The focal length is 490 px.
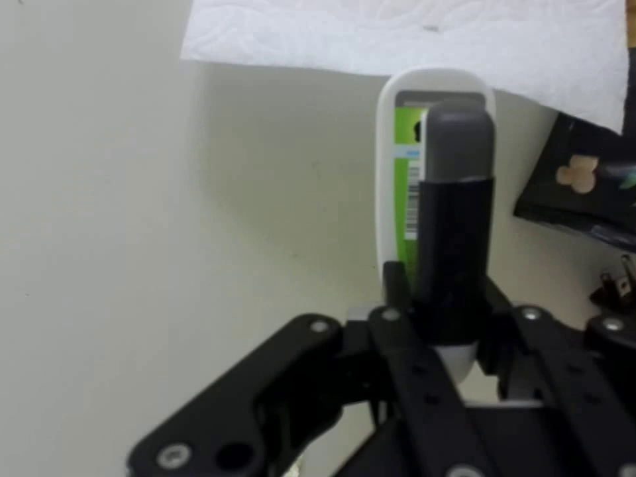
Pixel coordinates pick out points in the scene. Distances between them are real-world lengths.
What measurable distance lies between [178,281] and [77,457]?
4.58 inches

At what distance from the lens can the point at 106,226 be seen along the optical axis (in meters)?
0.236

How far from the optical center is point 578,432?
75 mm

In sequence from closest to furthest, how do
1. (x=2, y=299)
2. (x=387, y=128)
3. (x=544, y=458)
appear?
(x=544, y=458) < (x=387, y=128) < (x=2, y=299)

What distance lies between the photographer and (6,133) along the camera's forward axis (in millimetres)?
221

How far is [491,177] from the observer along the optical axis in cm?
12.4

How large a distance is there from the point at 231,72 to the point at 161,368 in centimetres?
15.4

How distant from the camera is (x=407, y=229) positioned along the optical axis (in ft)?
0.536

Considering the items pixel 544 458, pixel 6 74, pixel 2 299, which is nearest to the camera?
pixel 544 458

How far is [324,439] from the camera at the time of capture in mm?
280

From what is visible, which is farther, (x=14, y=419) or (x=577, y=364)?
(x=14, y=419)

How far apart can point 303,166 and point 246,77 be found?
0.159 ft

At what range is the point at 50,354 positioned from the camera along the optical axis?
0.251 m

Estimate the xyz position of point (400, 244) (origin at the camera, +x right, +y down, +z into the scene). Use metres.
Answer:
(0.028, 0.002, 0.165)

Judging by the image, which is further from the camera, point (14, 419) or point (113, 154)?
point (14, 419)

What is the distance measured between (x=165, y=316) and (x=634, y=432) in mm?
218

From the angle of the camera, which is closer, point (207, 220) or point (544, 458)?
point (544, 458)

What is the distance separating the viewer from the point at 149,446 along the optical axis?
85 millimetres

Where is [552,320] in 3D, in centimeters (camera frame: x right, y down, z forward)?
(6.0, 2.1, 12.3)

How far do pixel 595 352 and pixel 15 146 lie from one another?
0.782 feet

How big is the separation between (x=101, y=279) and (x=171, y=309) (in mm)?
36

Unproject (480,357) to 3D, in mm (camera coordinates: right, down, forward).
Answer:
(48, 35, 140)

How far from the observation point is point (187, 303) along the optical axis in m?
0.251
